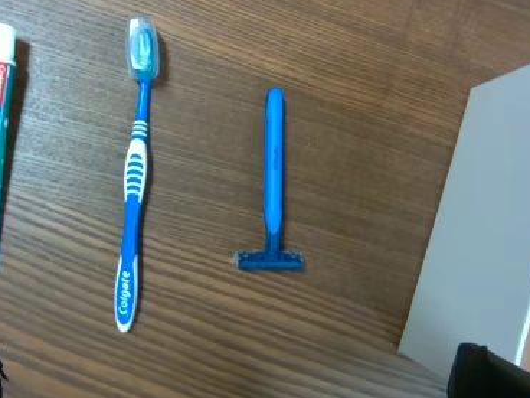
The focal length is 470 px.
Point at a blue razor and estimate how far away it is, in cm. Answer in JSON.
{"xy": [274, 258], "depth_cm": 29.0}
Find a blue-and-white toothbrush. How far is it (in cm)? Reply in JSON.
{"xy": [143, 52], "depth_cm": 27.5}
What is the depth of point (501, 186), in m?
0.252
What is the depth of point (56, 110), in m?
0.288
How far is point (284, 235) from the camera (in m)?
0.301
